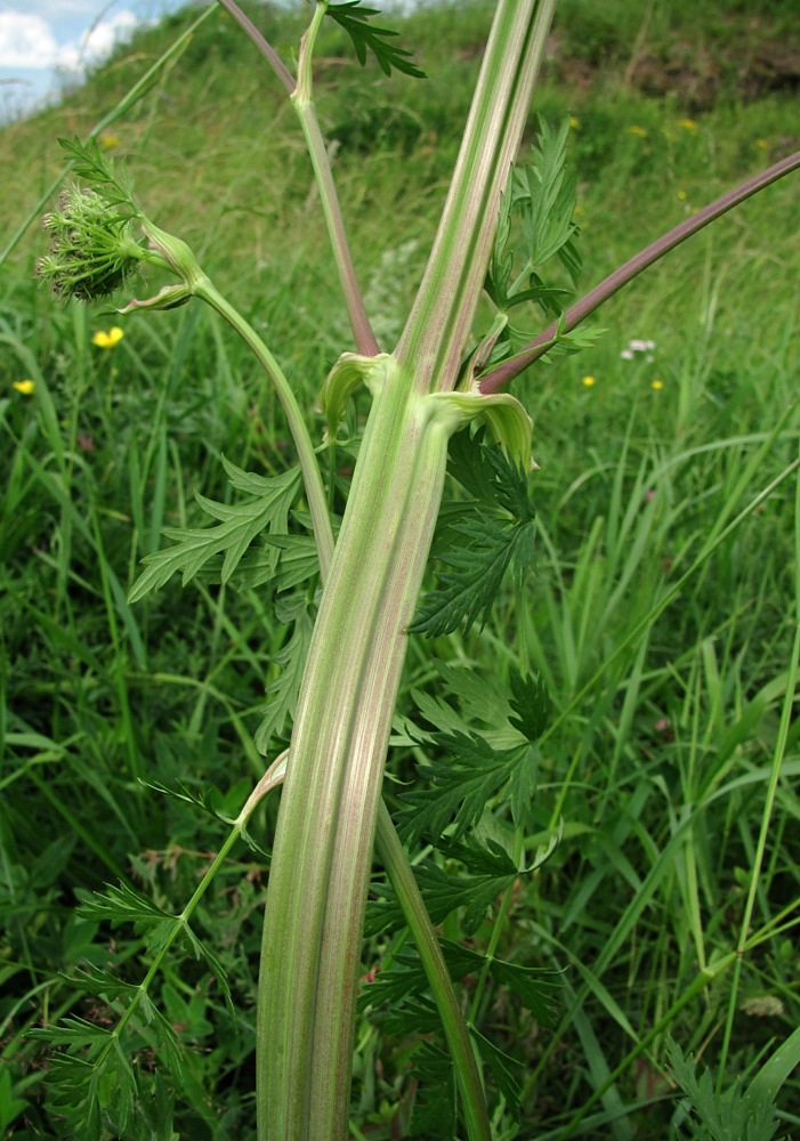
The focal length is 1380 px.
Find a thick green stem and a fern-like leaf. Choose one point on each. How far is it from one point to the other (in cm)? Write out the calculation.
Thick green stem: at (344, 774), depth ≈ 20.4 cm
Fern-like leaf: at (225, 532), depth ≈ 25.7 cm
Difference in the image plane ≈ 4.4 cm
Depth difference = 25.7 − 20.4 = 5.3 cm
Distance = √(difference in the image plane² + depth difference²) = √(4.4² + 5.3²) = 6.9 cm
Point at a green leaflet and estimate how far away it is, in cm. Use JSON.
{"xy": [533, 252], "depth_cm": 24.7}
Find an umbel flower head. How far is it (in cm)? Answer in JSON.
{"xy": [88, 247], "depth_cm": 23.3}
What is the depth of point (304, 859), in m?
0.203
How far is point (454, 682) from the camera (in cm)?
26.1
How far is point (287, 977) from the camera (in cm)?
20.3
